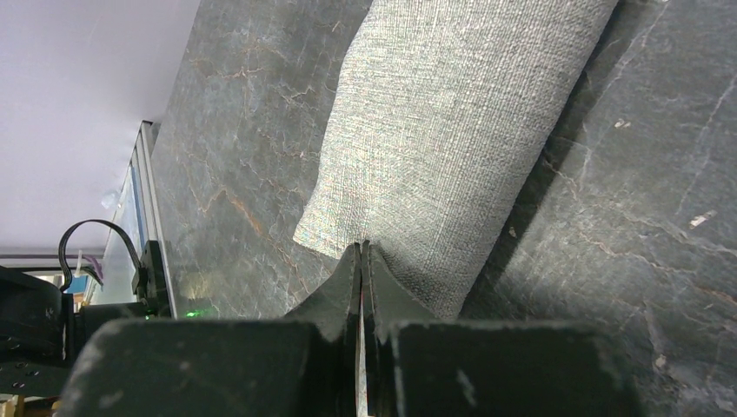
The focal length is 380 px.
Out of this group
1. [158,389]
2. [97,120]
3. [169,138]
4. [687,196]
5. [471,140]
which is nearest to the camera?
[158,389]

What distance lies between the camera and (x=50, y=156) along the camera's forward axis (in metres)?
0.522

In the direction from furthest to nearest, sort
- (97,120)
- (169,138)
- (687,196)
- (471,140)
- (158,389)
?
(97,120), (169,138), (471,140), (687,196), (158,389)

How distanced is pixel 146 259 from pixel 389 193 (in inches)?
15.05

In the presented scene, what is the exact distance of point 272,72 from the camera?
25.4 cm

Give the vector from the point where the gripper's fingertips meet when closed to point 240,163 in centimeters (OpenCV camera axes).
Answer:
(-9.3, -5.1, 13.0)

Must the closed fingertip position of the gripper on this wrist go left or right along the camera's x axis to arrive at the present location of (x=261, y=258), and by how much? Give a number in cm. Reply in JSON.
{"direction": "left", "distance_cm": 6.7}

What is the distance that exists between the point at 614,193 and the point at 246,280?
22.1cm

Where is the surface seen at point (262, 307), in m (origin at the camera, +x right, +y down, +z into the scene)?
(-0.066, 0.062, 0.236)

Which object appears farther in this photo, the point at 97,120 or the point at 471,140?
the point at 97,120

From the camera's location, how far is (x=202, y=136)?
348mm

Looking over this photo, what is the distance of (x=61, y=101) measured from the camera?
18.86 inches

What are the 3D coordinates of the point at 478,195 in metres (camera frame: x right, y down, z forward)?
(0.034, -0.004, 0.115)

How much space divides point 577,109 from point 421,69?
49 mm

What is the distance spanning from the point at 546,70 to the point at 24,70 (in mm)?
578

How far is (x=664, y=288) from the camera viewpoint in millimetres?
91

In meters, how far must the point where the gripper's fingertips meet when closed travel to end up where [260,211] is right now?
0.121

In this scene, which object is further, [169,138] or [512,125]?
[169,138]

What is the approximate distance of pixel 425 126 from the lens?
0.407ft

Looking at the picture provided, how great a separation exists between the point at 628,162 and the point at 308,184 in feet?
0.494

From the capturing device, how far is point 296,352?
0.033 metres

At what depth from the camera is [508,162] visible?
0.111 meters

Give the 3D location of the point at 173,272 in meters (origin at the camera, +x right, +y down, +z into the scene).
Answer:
(-0.194, 0.063, 0.376)

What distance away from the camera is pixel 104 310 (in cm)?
34.8

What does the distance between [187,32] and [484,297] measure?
20.38 inches

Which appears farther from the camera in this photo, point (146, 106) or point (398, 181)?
point (146, 106)

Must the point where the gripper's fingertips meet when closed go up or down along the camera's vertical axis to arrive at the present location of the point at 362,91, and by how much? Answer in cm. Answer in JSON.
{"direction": "up", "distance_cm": 6.1}
